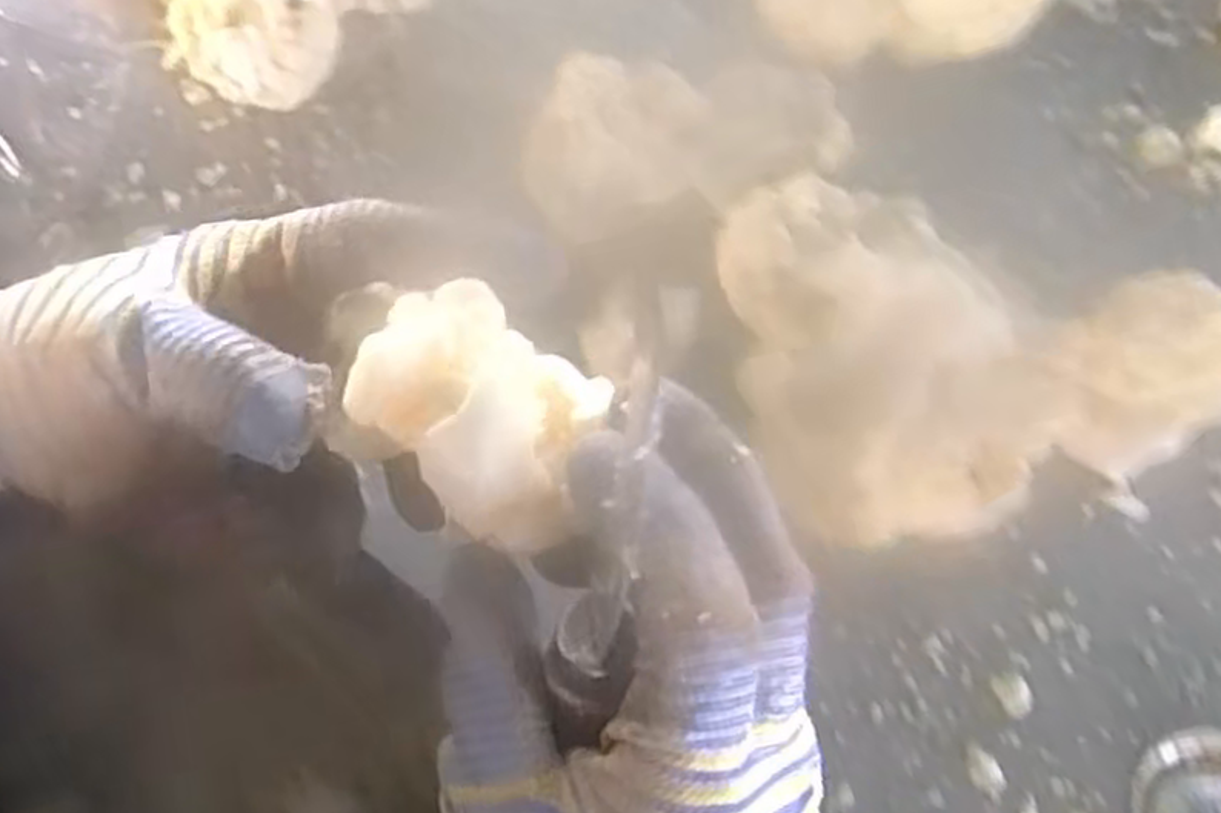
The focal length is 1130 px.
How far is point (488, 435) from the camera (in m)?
0.22
